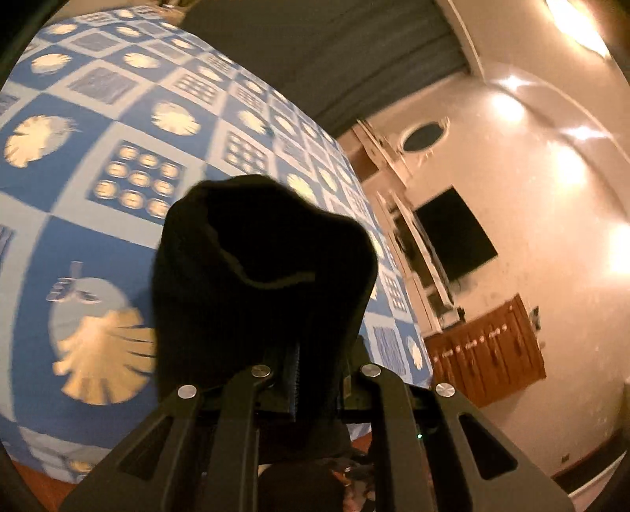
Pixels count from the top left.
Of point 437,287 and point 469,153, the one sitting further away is point 469,153.
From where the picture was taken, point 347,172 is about 1.3 meters away.
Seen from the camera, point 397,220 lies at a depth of 2.2 meters.
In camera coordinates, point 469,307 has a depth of 1.7 meters.
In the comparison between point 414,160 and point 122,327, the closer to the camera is point 122,327.
